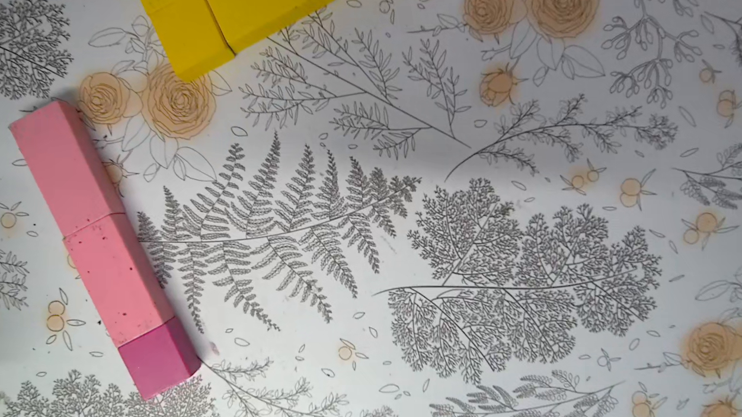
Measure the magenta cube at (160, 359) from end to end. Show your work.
True size ≈ 3.0 cm
Opposite edges: (147, 332), (174, 385)
Size in the image = √((174 - 147)² + (385 - 332)²) = 59 px
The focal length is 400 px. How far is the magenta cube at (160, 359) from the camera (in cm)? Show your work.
Distance from the camera = focal length × true size / size in the image = 400 × 3.0 / 59 = 20.3 cm
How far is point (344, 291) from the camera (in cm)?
22.6
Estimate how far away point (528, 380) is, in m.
0.23
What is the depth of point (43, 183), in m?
0.21
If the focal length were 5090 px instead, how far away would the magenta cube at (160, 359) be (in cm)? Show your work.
Distance from the camera = focal length × true size / size in the image = 5090 × 3.0 / 59 = 258.8 cm
